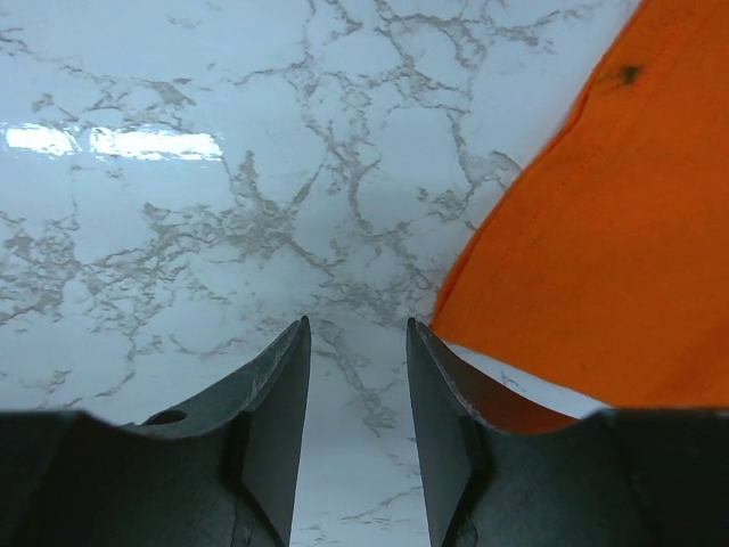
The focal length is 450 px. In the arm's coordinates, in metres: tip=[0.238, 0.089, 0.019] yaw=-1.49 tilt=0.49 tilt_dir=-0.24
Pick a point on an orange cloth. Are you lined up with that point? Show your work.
Orange cloth: pixel (590, 282)
Where the gripper would land: (351, 318)
Gap right in the picture ~ 0.088 m
Gap up in the picture ~ 0.011 m
Picture right, in the arm's axes = (cos(yaw), sin(yaw)) = (cos(-1.49), sin(-1.49)) = (0.081, -0.997)
Picture up, in the arm's axes = (-sin(yaw), cos(yaw)) = (0.997, 0.081)
Move = gap right * picture right + gap up * picture up = 0.088 * (0.081, -0.997) + 0.011 * (0.997, 0.081) = (0.018, -0.087) m
New position = tip + move = (0.238, 0.089) + (0.018, -0.087) = (0.256, 0.002) m
Length of the move = sqrt(0.018**2 + (-0.087)**2) = 0.089 m
Lined up (within 0.02 m)? 0.089 >= 0.02, so no
